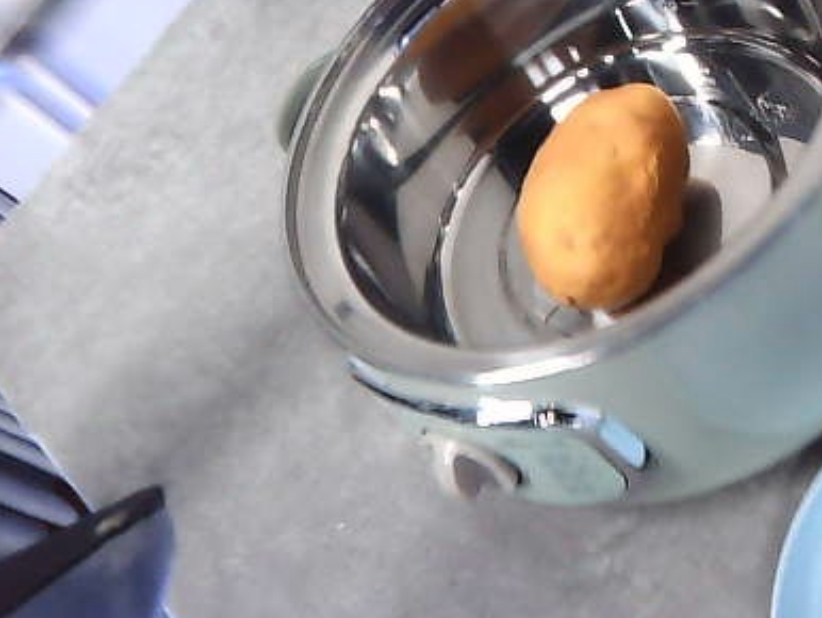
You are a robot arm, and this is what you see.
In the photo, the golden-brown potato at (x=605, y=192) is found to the right of the gripper.
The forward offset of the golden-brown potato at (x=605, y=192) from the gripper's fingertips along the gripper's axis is 24 cm.
